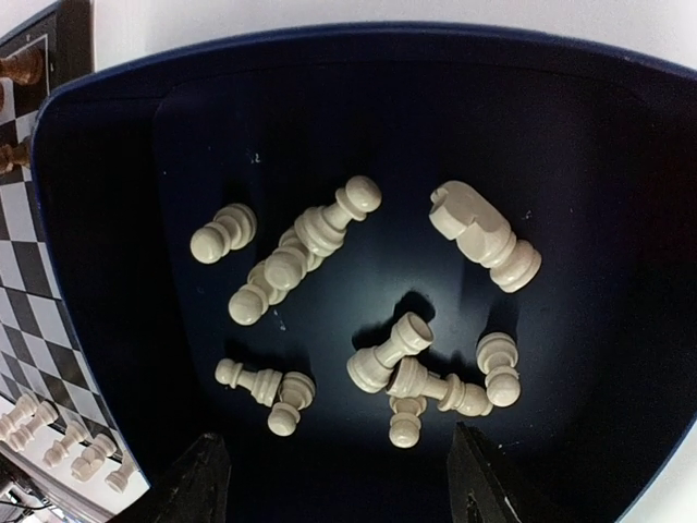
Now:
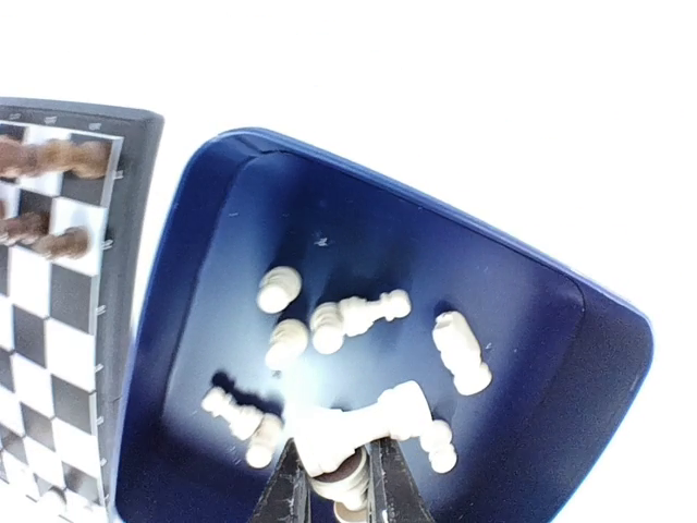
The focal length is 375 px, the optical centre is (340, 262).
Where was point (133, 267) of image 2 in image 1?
hidden
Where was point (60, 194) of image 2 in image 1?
[16, 116]
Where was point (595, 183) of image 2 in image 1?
out of view
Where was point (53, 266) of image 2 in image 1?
[27, 186]
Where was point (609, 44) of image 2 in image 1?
out of view
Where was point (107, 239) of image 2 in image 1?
hidden
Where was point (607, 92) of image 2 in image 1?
out of view
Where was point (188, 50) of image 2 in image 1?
out of view
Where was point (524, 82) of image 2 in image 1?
out of view
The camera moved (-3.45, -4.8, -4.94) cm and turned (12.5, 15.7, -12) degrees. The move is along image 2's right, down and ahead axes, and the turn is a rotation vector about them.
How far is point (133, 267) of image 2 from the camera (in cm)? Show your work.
In image 1: hidden, so can't triangulate
Depth by eye ≈ 15.8 cm
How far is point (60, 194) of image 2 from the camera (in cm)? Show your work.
In image 1: (16, 116)
Lens distortion: too large to triangulate
Depth by eye ≈ 14.3 cm
